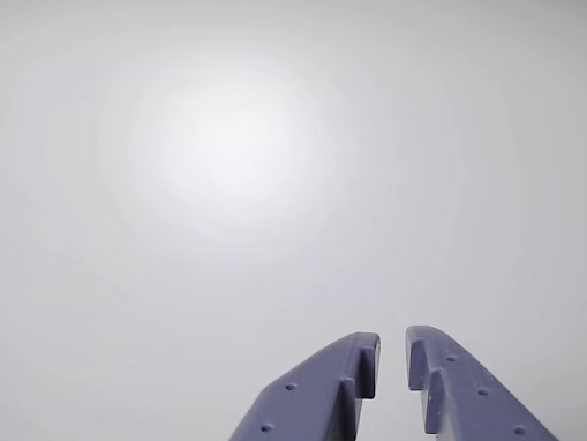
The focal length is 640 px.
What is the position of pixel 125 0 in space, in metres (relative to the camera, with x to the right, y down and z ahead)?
(-0.095, -0.119, 0.313)

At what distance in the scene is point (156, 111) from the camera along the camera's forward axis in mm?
304

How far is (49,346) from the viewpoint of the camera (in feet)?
0.97

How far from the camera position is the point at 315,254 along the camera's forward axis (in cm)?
29.3

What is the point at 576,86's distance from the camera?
0.963ft

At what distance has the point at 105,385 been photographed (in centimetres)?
29.1

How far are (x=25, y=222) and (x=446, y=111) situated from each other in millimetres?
222

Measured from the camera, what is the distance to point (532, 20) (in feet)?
0.98

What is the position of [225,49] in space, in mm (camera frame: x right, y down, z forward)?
(-35, -85, 305)

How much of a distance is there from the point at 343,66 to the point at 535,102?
0.322 feet

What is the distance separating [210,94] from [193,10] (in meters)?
0.05

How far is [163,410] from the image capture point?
0.29 metres

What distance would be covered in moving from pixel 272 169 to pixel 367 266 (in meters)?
0.06

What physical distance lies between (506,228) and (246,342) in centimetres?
13.5

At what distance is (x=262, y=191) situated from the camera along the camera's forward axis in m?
0.30

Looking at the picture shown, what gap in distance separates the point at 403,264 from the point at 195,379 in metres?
0.11

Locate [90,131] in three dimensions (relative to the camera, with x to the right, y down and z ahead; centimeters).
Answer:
(-10.6, -4.5, 30.5)

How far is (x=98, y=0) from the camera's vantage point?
0.31 metres
